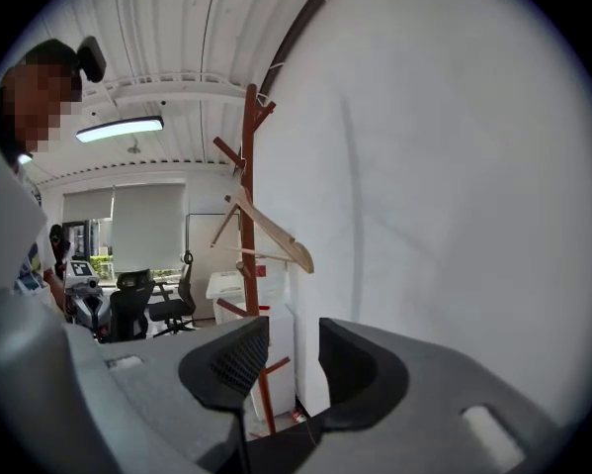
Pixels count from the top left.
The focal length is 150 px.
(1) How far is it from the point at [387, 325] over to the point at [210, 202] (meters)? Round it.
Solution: Roughly 3.32 m in a straight line.
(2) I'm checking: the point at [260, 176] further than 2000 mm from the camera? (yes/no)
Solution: no
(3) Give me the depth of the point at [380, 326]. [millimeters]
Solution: That's 320 mm.
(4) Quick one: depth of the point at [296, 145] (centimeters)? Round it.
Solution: Roughly 71 cm from the viewpoint.
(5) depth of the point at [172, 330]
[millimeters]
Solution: It's 1402 mm away.
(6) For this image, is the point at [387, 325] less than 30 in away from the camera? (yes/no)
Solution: yes
